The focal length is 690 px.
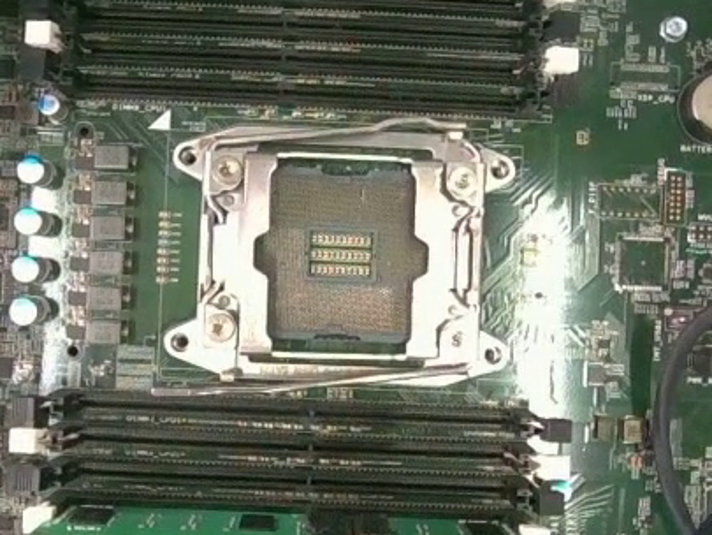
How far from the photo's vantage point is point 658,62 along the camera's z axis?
0.22 metres

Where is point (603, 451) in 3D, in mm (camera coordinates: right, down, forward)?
(76, 56, 214)

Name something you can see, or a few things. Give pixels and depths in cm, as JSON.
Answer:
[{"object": "motherboard", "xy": [633, 241], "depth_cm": 21.7}, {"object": "open CPU socket", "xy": [338, 252], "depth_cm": 20.8}, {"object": "ram", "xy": [283, 523], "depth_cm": 19.4}, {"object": "white latch", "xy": [542, 534], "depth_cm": 19.6}]

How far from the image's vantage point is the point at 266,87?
20.7 cm

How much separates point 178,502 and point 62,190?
101 mm

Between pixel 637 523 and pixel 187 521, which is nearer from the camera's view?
pixel 187 521

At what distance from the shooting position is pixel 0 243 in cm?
20.5

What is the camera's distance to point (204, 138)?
0.682ft

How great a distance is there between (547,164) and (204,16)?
0.11 m

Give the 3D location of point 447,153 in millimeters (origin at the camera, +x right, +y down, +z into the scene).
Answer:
(27, -34, 211)

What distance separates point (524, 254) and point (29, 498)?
168 mm

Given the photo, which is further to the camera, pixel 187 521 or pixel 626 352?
pixel 626 352

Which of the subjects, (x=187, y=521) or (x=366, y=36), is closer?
(x=187, y=521)

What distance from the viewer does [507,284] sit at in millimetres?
214

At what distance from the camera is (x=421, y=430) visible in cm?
20.9

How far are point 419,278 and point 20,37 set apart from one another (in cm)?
14.2

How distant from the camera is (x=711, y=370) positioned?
21.1cm

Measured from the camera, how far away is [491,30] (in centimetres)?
21.3
